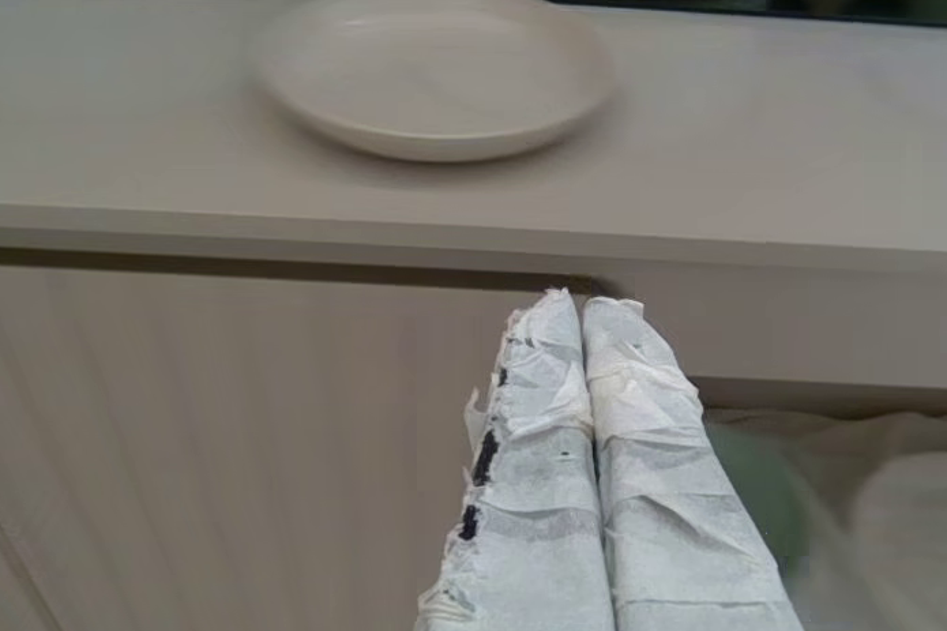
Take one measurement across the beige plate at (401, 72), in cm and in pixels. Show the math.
True size ≈ 19.5 cm
Edge pixels: (259, 72), (612, 72)
Size in the image = 612 - 259 = 353 px
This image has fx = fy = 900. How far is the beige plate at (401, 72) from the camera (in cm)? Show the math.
Depth = focal length * true size / size in the image = 900 * 19.5 / 353 = 49.7 cm
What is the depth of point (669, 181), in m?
0.466
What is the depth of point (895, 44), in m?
0.599
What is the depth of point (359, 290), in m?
0.453
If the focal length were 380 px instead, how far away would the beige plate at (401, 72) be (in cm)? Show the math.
Depth = focal length * true size / size in the image = 380 * 19.5 / 353 = 21.0 cm
